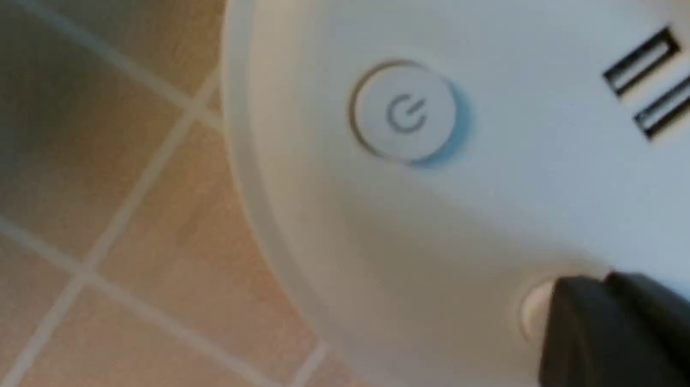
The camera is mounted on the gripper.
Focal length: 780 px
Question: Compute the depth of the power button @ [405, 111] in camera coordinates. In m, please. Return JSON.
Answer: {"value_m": 0.112}

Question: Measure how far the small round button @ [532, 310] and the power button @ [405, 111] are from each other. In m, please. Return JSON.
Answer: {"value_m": 0.038}

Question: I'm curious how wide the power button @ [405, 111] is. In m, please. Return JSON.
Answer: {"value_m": 0.015}

